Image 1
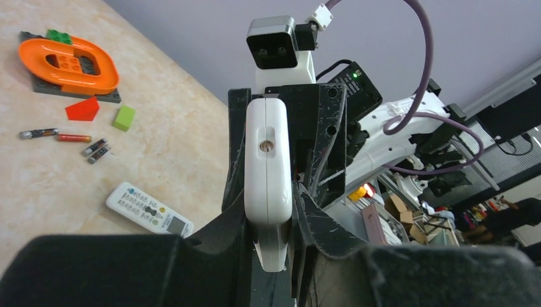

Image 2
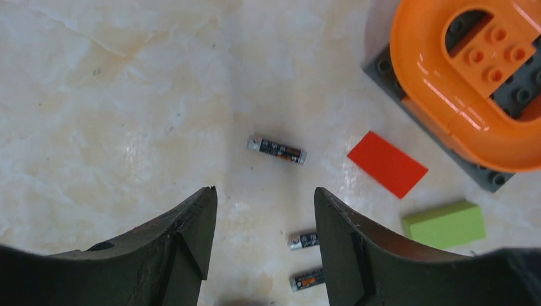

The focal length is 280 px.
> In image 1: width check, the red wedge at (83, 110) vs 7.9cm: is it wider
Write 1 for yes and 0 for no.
0
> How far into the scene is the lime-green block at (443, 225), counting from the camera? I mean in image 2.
~19.4cm
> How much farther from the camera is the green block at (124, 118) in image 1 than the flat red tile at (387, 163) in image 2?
30.9cm
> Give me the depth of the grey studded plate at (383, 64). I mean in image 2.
~18.0cm
